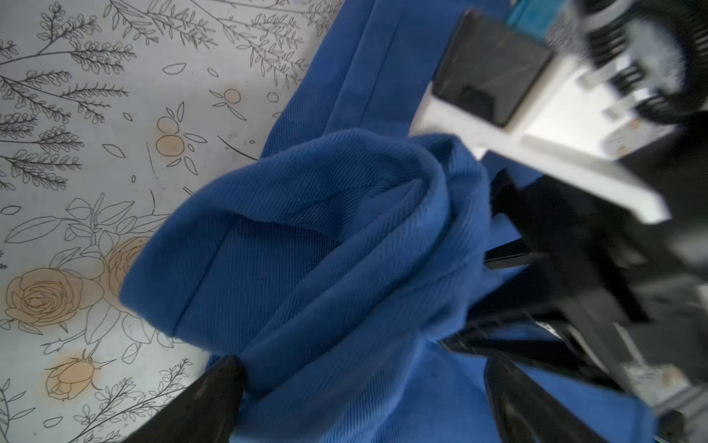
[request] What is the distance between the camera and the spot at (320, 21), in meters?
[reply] It's about 0.16 m away.
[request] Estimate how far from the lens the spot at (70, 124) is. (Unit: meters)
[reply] The depth is 0.12 m.
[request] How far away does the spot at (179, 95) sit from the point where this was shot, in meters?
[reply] The camera is 0.13 m from the spot at (179, 95).
